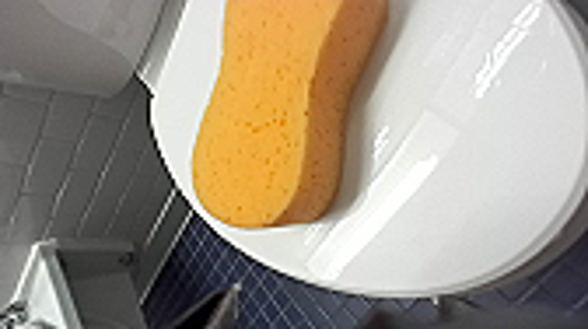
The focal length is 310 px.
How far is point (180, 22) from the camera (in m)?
0.43
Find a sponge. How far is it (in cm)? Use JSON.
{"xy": [299, 43], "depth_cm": 21.2}
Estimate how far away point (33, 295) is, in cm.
78.0
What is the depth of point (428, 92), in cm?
21.7
